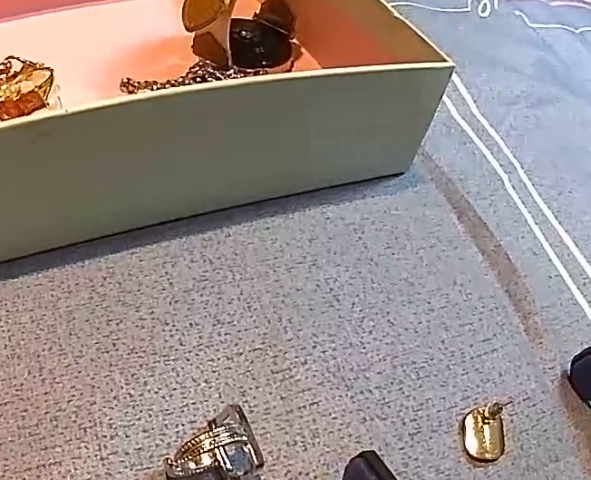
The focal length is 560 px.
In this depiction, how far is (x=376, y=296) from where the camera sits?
0.538 ft

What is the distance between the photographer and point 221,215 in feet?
0.568

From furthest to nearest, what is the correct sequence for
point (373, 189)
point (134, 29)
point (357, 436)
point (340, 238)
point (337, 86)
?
1. point (134, 29)
2. point (373, 189)
3. point (340, 238)
4. point (337, 86)
5. point (357, 436)

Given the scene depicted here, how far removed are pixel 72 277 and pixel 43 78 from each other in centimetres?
8.5

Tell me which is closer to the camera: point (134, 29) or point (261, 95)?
point (261, 95)

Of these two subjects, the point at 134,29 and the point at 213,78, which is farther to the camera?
the point at 134,29

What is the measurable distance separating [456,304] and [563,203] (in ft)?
0.296

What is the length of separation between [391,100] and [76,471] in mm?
138

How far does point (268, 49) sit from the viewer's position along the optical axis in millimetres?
230

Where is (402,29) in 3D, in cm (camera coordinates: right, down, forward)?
(4.2, -7.4, 18.8)

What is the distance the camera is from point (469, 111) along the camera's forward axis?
246 millimetres

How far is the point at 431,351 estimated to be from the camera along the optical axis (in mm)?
157

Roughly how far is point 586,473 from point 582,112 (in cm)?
20.9

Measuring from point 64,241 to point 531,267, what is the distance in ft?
0.521

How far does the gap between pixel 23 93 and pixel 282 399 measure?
0.448 ft

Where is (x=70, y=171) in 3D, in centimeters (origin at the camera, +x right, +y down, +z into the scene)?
(-5.6, -1.8, 13.1)

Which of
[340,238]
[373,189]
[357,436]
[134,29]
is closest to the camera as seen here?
[357,436]

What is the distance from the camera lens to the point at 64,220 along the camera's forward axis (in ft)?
0.468

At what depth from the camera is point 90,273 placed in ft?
0.483

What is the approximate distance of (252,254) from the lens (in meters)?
0.164

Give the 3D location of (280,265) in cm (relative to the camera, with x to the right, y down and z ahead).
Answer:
(-0.4, 0.7, 16.4)

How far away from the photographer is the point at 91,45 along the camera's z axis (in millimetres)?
221

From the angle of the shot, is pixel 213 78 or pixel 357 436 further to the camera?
pixel 213 78
